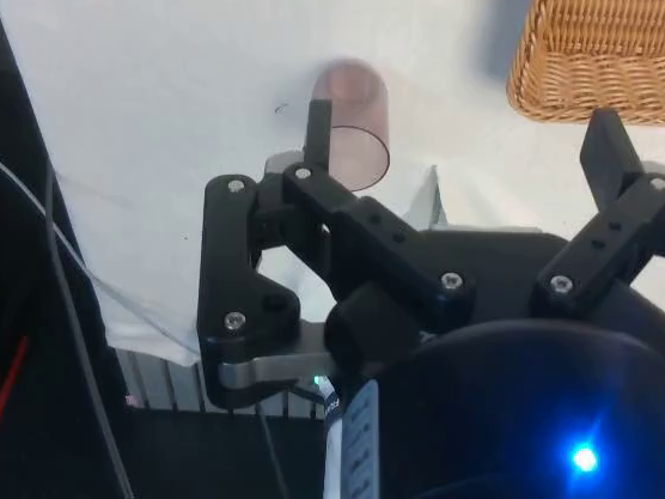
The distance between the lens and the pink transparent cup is 22.0 in.
